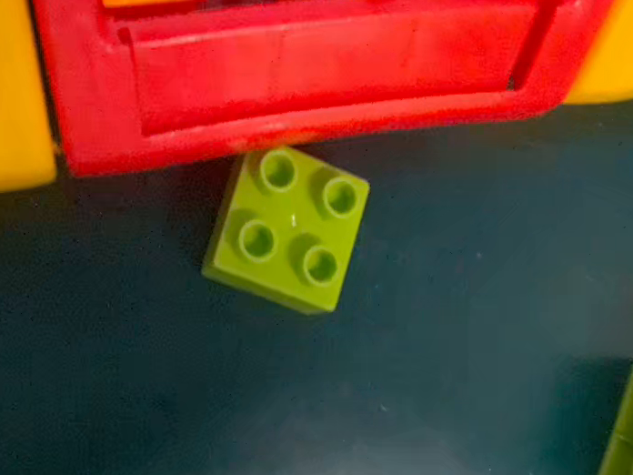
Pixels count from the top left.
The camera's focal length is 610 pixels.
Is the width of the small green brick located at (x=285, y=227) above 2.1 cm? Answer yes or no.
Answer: Yes.
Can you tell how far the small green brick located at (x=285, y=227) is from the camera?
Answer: 0.147 m.
